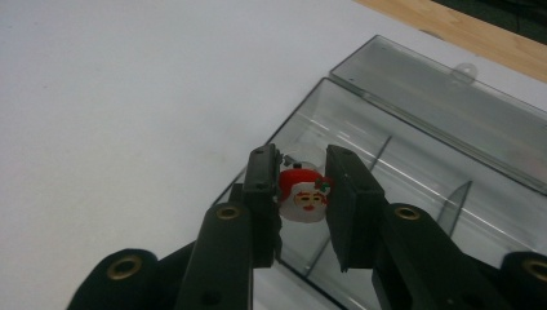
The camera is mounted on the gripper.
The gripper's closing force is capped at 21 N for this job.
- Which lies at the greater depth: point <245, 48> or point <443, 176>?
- Point <245, 48>.
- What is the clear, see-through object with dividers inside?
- It is a transparent plastic compartment box with its lid open.
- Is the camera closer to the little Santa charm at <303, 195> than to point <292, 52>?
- Yes.
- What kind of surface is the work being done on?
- It is being done on a plain, pale white or grey surface.
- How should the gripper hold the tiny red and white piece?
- Gently, without squeezing too hard.
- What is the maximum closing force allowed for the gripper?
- 21 N
